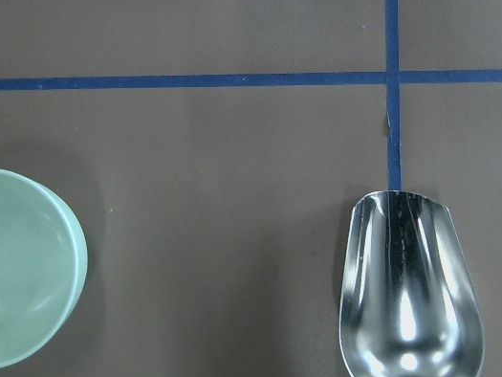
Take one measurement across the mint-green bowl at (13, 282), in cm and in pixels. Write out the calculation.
Real span ≈ 12.5 cm
Opposite edges: (26, 178), (26, 358)
Apparent span = 358 − 178 = 180 px
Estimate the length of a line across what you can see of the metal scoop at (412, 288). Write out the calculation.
Real span ≈ 9.3 cm
Opposite edges: (341, 288), (472, 288)
Apparent span = 472 − 341 = 131 px
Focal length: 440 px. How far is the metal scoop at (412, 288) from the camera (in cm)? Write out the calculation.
Depth = focal length × real span / apparent span = 440 × 9.3 / 131 = 31.2 cm
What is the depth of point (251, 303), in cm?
34.4
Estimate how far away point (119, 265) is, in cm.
35.3
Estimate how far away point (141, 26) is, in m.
0.365
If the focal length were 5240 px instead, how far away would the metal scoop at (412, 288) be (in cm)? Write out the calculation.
Depth = focal length × real span / apparent span = 5240 × 9.3 / 131 = 372.0 cm
